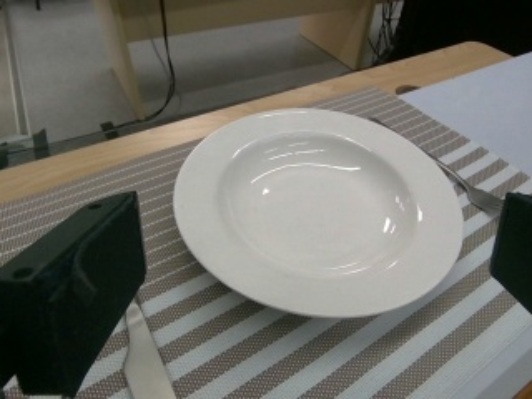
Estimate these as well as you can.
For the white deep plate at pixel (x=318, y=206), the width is 20.6cm.
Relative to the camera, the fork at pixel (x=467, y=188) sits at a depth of 33.2cm.
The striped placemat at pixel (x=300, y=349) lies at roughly 22.2cm from the camera.
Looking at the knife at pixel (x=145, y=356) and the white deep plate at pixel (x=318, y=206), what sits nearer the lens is the knife.
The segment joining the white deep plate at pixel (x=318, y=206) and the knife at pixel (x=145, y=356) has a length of 16.6cm.
